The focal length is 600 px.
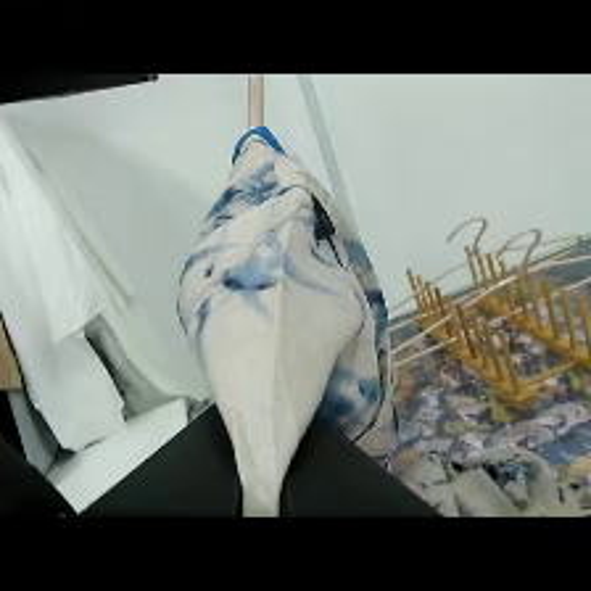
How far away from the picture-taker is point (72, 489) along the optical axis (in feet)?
3.420

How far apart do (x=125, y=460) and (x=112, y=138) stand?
0.610 metres

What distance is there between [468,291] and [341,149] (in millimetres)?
373

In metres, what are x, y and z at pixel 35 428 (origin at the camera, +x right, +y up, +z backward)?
(-0.400, -0.183, -1.103)

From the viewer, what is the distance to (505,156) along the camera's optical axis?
46.06 inches

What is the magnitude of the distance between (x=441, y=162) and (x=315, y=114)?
26.2 cm

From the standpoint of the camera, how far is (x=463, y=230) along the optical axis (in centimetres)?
120.9

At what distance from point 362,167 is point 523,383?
52.6 cm

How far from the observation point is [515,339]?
37.80 inches

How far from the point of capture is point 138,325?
126.2 centimetres

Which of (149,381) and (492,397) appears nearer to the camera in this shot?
(492,397)

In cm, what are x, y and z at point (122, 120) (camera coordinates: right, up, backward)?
(-25.5, 39.8, -116.0)

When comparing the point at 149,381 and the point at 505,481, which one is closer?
the point at 505,481

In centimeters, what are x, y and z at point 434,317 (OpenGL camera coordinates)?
(33.3, 1.9, -113.3)

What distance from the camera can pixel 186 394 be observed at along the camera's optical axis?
130.1 centimetres

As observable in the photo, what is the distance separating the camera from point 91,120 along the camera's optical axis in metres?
1.157

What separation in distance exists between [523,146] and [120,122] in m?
0.775

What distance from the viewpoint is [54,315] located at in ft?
3.313

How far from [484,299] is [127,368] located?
2.298 feet

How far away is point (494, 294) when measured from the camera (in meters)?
1.115
